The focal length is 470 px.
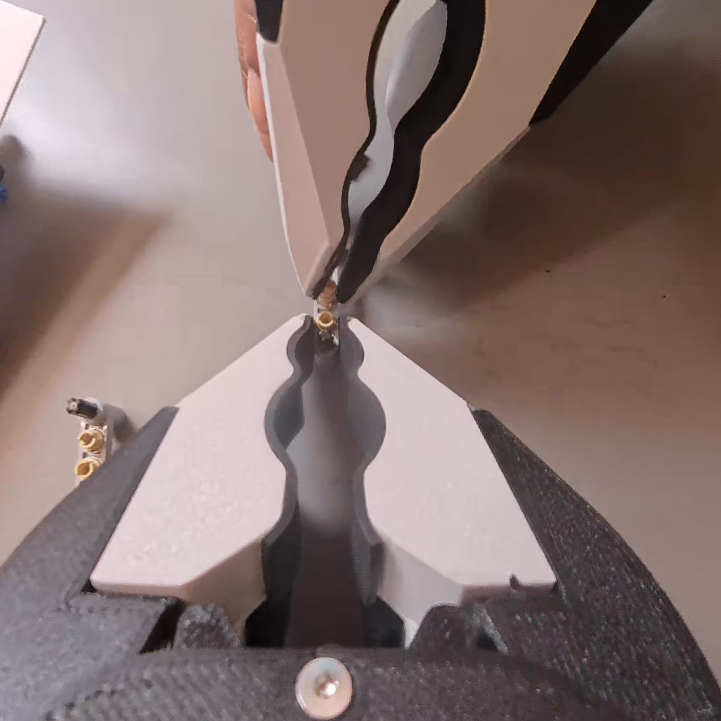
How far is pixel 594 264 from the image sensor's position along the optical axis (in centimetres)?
17.0

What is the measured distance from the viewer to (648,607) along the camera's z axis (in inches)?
2.53

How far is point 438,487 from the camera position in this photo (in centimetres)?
8.0

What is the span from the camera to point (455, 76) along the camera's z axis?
0.10 metres

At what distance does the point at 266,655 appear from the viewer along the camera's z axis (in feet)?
0.17

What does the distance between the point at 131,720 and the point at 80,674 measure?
0.037ft

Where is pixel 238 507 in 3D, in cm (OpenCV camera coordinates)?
(-2.0, 2.4, 7.3)

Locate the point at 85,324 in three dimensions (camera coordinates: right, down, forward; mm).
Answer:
(-91, -11, 149)

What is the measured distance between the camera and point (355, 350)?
119 mm

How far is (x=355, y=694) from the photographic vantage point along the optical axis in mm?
49

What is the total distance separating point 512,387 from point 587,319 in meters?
0.04

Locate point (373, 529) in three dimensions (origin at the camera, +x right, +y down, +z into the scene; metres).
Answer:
(0.002, 0.026, 0.072)

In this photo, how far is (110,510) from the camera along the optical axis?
0.07m

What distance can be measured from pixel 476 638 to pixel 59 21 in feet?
0.80

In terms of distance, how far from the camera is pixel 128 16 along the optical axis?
0.18 m
